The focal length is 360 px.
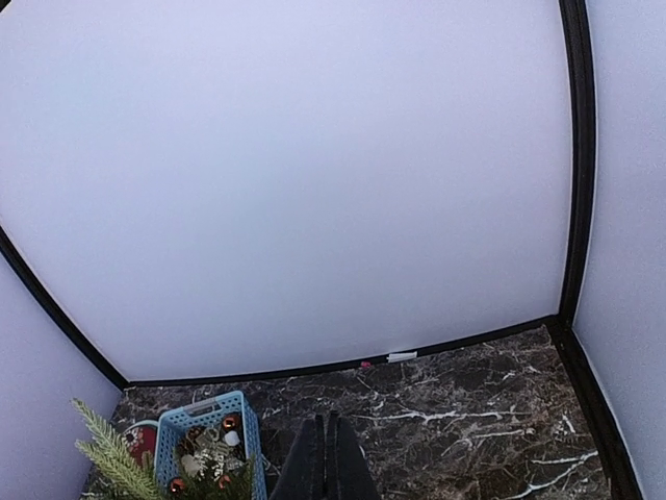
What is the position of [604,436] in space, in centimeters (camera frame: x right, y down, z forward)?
(47.8, 31.7, 41.8)

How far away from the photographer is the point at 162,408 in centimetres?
78.2

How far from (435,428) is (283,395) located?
33.0 cm

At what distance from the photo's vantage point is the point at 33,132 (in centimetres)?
49.6

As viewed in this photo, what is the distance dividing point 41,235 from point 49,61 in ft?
1.31

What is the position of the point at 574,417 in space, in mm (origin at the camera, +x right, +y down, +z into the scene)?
(430, 284, 458)

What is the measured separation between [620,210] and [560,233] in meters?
0.15

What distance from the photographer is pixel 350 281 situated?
2.106 ft

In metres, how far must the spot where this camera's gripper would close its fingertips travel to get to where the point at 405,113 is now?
0.46

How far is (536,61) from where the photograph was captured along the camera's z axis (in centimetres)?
39.8

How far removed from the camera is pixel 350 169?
1.711 feet

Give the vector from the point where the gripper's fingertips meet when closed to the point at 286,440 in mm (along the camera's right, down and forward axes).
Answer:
(-72, 318, 534)

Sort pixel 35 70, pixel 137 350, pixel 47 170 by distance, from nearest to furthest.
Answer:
pixel 35 70, pixel 47 170, pixel 137 350

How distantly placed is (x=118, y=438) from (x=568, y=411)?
65.4cm

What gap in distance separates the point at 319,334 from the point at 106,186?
1.680 feet

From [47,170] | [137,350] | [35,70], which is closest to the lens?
[35,70]

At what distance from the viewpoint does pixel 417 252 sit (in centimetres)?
59.7

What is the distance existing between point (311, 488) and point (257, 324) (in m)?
0.68

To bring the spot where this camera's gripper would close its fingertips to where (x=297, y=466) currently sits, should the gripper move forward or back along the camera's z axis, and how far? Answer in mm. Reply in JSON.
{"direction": "back", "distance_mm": 26}

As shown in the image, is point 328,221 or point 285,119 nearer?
point 285,119

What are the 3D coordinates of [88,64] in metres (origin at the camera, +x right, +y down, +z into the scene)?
(-0.375, -0.298, 0.431)

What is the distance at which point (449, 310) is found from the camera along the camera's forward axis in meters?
0.67

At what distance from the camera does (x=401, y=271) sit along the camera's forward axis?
0.62 m

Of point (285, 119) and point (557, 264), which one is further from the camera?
point (557, 264)

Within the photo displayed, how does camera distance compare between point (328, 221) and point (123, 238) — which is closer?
point (328, 221)

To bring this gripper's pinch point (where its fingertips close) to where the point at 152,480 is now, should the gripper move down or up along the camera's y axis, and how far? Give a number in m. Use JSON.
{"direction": "down", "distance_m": 0.152}

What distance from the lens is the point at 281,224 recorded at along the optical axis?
583mm
